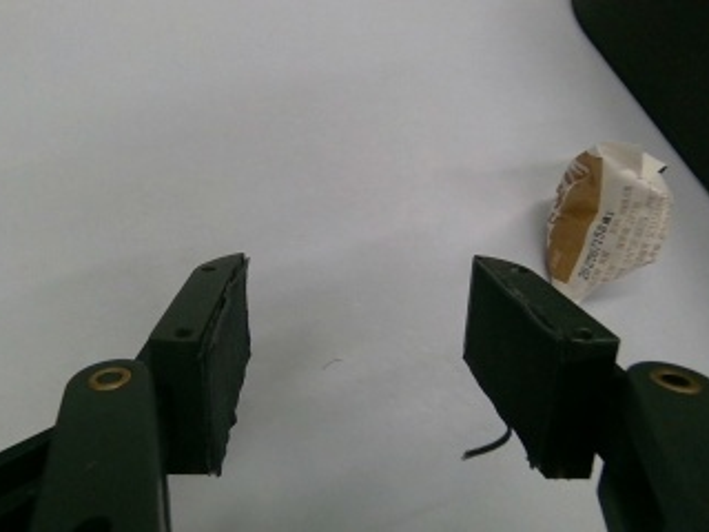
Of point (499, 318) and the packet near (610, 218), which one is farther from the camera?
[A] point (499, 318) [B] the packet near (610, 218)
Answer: [B]
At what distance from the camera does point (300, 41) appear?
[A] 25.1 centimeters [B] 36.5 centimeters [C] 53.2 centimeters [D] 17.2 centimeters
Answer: [D]
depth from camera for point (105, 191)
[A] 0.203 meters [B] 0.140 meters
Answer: [B]
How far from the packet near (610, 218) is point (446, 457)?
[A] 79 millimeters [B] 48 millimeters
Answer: [A]
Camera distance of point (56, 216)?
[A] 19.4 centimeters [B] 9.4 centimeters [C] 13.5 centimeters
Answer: [C]
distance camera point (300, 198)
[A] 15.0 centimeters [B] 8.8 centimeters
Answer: [A]
